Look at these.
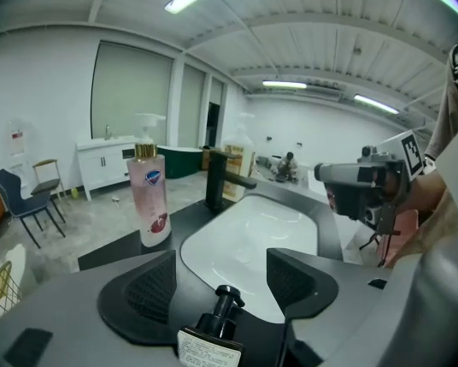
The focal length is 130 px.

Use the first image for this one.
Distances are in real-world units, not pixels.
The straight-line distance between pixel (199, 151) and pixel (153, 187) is 9 ft.
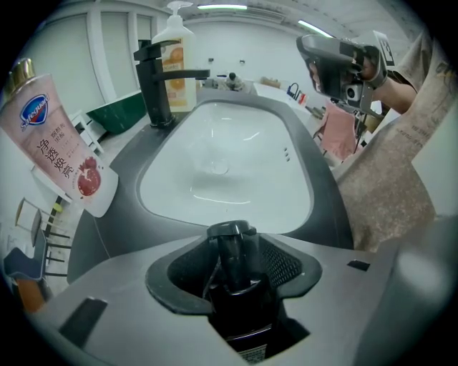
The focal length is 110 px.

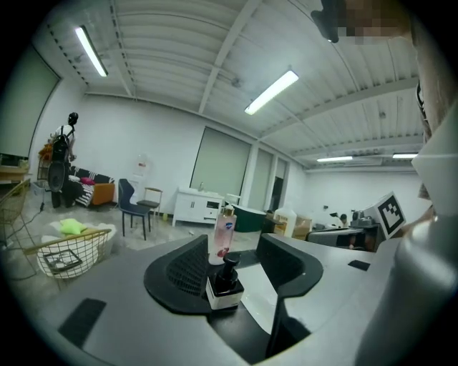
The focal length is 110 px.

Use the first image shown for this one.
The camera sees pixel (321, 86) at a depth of 9 ft.
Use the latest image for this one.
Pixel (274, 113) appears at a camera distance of 7 ft.
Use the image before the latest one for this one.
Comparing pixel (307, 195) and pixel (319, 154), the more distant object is pixel (319, 154).
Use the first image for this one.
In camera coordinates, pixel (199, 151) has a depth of 9 ft.
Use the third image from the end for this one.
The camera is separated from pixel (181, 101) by 9 ft.
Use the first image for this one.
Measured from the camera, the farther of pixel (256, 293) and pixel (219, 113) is pixel (219, 113).
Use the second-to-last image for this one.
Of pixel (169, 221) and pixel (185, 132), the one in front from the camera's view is pixel (169, 221).
